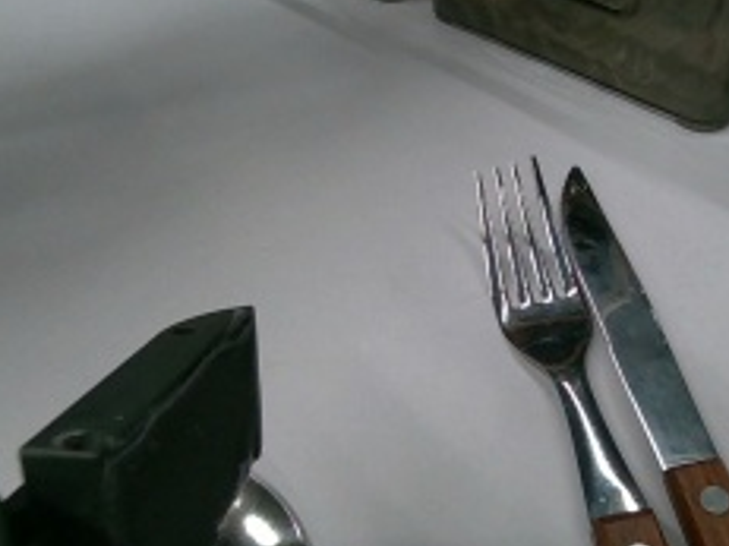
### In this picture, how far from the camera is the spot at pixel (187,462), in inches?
2.9

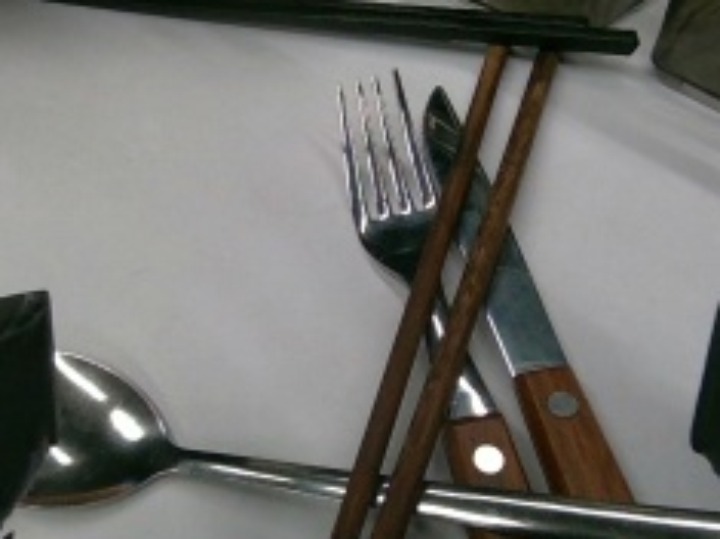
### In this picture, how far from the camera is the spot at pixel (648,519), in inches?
4.8

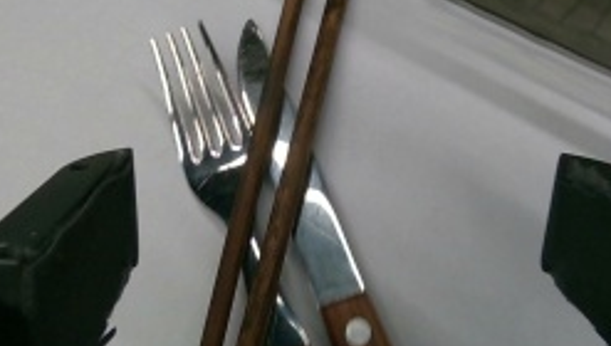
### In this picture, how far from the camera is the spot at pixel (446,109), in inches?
6.7

